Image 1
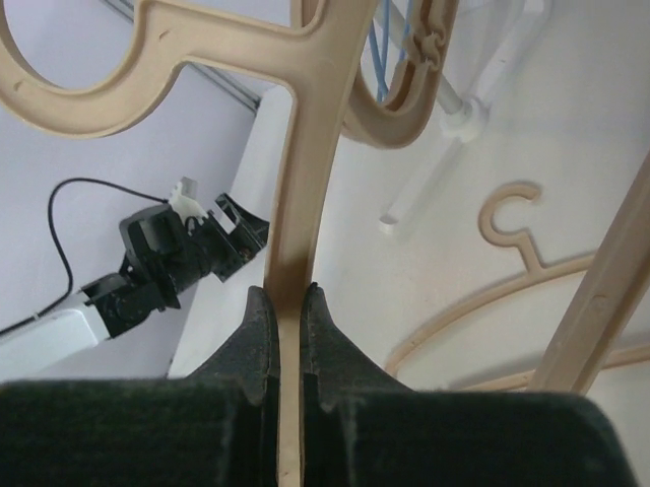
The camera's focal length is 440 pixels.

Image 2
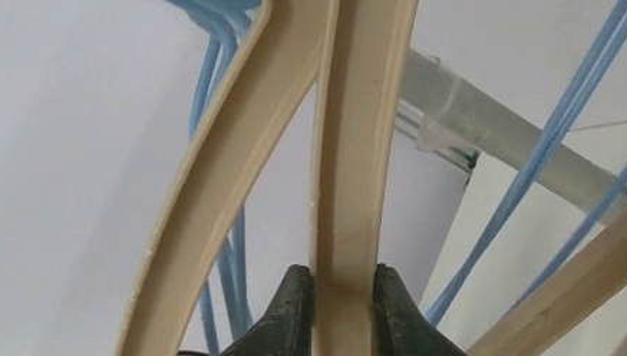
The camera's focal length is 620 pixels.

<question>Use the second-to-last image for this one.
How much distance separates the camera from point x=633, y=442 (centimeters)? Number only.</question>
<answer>38.1</answer>
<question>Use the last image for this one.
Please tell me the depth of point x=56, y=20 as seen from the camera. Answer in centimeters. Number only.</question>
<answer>80.8</answer>
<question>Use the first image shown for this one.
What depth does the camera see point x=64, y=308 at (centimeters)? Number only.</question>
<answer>48.6</answer>
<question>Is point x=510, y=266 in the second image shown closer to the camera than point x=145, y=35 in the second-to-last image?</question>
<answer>nope</answer>
